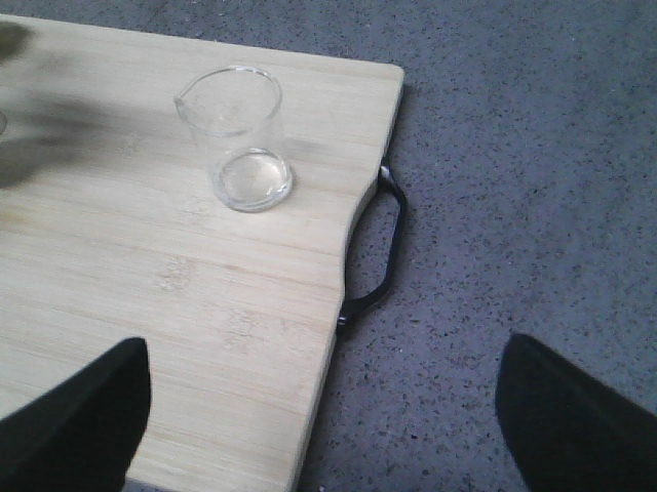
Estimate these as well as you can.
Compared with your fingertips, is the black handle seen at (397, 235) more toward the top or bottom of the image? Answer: top
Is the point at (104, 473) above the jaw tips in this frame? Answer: no
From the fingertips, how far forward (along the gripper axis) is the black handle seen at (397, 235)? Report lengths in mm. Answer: 152 mm
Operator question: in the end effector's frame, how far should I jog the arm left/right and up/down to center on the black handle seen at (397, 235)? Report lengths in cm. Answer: right: 3.6 cm; down: 2.3 cm
